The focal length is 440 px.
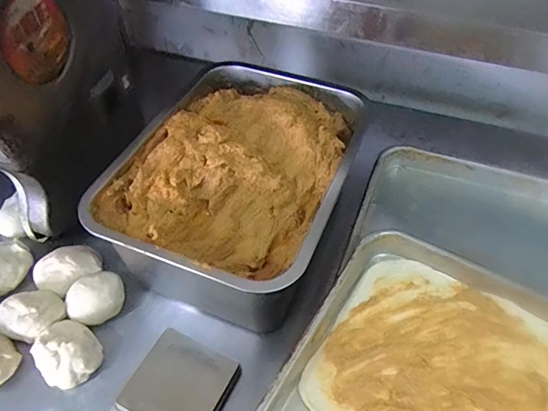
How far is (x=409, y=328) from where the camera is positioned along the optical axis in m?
0.413

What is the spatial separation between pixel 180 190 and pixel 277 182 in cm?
12.0

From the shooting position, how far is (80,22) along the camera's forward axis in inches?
21.10

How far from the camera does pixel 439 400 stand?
1.219ft

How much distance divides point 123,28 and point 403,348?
2.769 feet

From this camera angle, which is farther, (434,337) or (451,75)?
(451,75)

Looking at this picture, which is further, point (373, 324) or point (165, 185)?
point (165, 185)

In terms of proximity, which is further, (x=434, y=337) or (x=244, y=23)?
(x=244, y=23)

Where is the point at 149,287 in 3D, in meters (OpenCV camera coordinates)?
(-0.166, 0.108, 0.583)

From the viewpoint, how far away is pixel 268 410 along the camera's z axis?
0.350 metres

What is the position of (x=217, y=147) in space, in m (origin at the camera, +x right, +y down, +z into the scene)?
(-0.069, -0.072, 0.539)

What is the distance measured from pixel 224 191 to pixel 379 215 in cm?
19.6

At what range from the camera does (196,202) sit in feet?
1.746

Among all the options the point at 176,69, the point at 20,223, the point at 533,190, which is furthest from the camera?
the point at 176,69

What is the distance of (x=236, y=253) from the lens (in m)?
0.530

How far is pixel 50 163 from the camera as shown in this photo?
563 millimetres

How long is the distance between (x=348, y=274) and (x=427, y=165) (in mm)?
230

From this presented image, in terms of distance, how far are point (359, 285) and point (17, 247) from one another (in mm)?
461

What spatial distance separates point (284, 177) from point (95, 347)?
1.002ft

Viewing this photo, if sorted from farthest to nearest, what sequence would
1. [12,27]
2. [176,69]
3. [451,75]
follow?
[176,69]
[451,75]
[12,27]

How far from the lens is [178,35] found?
3.193ft

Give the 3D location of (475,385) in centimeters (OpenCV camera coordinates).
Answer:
(17.5, 15.6, 38.0)

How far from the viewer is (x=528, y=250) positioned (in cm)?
53.2
